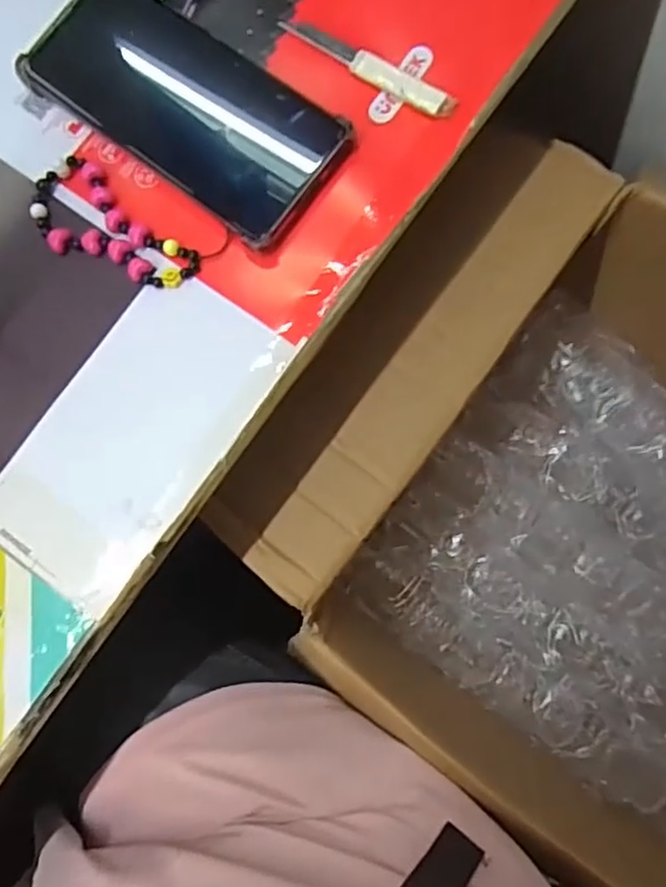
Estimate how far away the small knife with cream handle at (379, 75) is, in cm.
32.2
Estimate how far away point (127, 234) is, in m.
0.31
